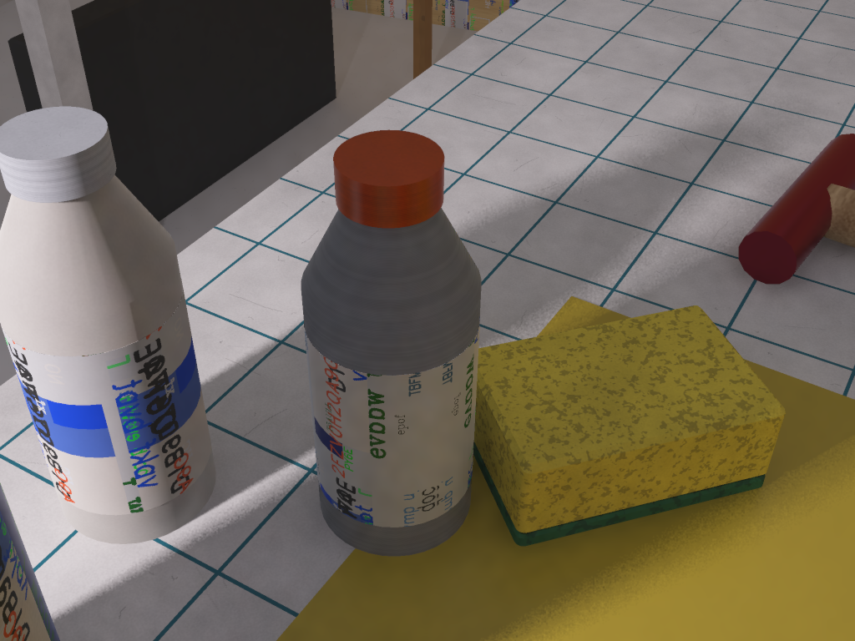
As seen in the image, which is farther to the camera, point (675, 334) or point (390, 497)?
point (675, 334)

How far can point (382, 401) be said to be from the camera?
0.974 feet

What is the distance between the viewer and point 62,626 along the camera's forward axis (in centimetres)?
32.1

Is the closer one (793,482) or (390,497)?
(390,497)

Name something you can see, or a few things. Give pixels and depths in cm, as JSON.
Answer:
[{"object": "bottle", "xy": [99, 333], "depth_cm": 29.0}]

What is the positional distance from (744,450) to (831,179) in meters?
0.192

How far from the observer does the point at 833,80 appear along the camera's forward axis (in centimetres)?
62.2

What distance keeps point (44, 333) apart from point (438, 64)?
400 millimetres

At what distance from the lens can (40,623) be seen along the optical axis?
0.782ft

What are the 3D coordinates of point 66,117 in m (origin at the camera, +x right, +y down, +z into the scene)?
(-0.100, -0.056, 0.285)

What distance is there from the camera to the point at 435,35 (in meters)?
2.819

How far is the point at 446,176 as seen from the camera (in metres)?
0.532

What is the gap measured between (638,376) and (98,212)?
185 mm

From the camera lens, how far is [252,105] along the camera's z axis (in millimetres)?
2236

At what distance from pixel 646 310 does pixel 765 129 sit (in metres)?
0.188

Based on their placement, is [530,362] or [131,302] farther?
[530,362]

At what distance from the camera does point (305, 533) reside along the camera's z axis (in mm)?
350

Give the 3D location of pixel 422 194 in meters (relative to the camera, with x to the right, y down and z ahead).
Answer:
(-0.001, -0.033, 0.270)
